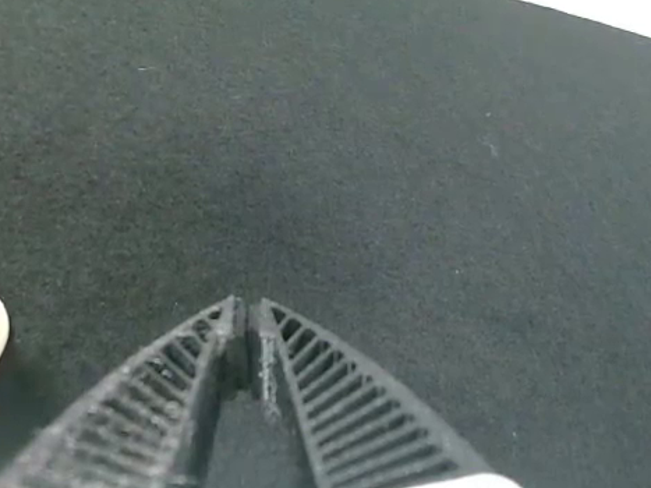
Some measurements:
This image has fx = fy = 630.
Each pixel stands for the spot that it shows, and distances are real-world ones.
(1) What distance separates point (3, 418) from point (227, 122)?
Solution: 16.0 centimetres
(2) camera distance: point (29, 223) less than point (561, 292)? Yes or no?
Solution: yes
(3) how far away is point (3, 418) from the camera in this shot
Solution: 19.1 centimetres
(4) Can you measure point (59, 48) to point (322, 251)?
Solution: 16.1 centimetres
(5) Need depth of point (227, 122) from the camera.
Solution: 29.4 centimetres
